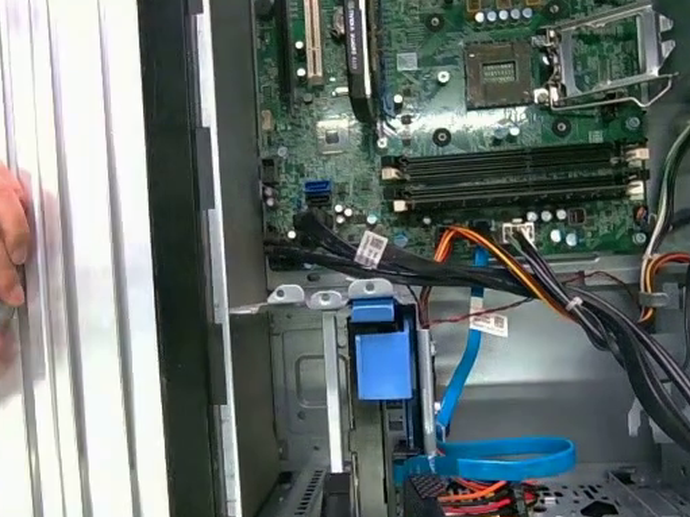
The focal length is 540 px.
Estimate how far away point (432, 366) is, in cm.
22.5
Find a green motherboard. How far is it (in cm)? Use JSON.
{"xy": [454, 131], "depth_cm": 34.7}
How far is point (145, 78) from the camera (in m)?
0.204
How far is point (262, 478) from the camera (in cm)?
31.7
